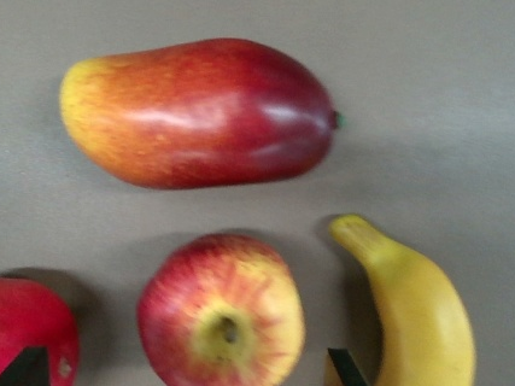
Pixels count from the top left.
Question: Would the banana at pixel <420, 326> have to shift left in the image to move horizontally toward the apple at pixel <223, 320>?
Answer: Yes

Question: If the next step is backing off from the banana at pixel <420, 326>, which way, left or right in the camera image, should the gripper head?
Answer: Left

